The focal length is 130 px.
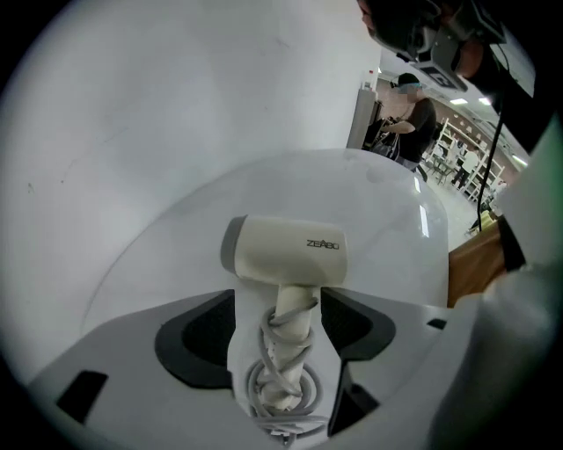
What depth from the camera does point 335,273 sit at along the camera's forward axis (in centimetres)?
10.2

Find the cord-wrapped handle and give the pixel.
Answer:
(289, 315)

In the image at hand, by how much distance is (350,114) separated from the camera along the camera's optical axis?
0.70 meters

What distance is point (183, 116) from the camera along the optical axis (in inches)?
6.28

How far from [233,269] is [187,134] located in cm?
25.2

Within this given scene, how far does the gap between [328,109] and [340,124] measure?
0.755 feet

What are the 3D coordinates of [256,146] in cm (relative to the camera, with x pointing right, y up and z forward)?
(-6.8, 21.2, 32.5)

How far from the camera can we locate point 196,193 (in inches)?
10.07

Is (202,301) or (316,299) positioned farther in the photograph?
(316,299)

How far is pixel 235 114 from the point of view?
9.10 inches

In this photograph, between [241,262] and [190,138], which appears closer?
[241,262]

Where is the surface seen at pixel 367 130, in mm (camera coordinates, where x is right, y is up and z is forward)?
(734, 809, 879)

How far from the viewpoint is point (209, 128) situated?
210mm

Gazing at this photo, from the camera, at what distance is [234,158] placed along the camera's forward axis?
295mm

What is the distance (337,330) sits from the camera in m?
0.07

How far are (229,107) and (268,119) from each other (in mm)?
128

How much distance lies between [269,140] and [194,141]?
0.700 ft

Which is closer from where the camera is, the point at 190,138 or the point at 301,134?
the point at 190,138
